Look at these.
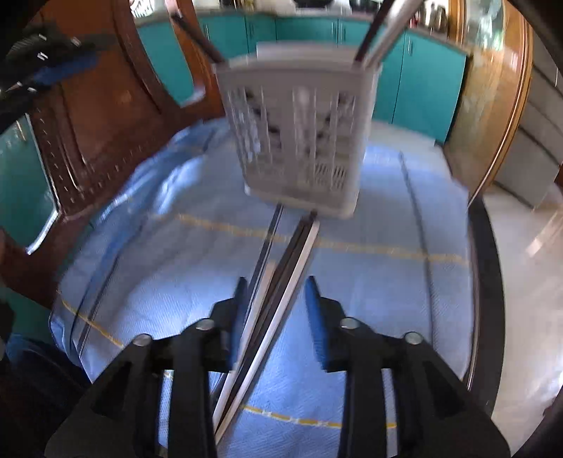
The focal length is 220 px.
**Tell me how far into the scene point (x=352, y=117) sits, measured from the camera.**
roughly 136 mm

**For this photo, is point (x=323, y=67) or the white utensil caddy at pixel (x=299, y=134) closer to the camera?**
point (x=323, y=67)

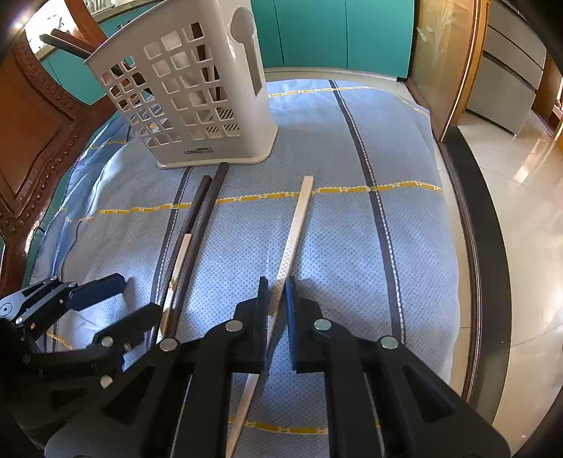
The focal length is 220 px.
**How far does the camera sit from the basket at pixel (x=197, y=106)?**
roughly 139 mm

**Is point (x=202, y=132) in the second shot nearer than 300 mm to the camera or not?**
yes

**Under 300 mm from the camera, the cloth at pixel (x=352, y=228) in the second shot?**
yes

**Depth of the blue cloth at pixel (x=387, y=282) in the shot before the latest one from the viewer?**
roughly 175 mm

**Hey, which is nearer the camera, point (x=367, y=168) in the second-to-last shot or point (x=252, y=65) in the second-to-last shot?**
point (x=252, y=65) in the second-to-last shot

